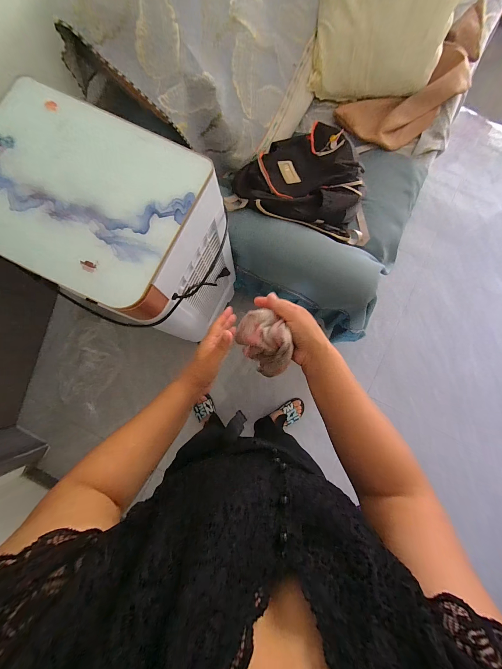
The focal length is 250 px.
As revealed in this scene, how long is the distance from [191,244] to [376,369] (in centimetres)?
123.6

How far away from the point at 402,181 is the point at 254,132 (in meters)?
0.60

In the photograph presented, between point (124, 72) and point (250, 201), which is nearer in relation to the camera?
point (124, 72)

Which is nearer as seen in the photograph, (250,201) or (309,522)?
(309,522)

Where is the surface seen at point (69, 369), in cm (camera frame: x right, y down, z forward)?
(-94.3, 18.0, 131.9)

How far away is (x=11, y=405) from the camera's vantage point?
1.25 metres

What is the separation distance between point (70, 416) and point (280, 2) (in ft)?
6.07

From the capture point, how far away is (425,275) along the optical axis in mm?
1406

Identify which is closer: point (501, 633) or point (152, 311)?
point (501, 633)

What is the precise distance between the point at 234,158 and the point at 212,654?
101.0 centimetres

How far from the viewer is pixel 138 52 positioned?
0.56m

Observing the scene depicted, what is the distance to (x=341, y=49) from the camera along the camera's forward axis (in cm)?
88.1

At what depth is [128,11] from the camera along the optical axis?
535 mm

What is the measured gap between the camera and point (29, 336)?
1.24 meters

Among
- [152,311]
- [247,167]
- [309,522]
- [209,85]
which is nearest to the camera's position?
[309,522]

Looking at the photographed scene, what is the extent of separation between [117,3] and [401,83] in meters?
0.95

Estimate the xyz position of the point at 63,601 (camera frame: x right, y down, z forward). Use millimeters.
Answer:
(-103, 147, 140)

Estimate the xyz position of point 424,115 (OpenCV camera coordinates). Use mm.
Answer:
(665, -842, 978)

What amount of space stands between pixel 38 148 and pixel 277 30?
80.8 centimetres

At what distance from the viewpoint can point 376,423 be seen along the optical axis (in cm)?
32.7

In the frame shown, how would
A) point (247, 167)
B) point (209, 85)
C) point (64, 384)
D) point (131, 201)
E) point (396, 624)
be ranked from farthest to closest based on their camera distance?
point (64, 384), point (247, 167), point (209, 85), point (131, 201), point (396, 624)

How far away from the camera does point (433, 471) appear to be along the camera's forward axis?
1380 mm

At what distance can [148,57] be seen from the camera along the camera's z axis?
570mm
